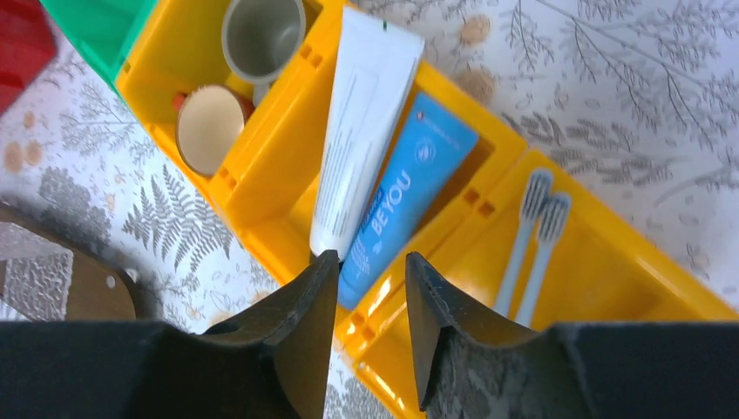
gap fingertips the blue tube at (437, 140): 8.1 centimetres
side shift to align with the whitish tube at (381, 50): 0.5 centimetres to the right
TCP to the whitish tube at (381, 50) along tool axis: 9.9 centimetres
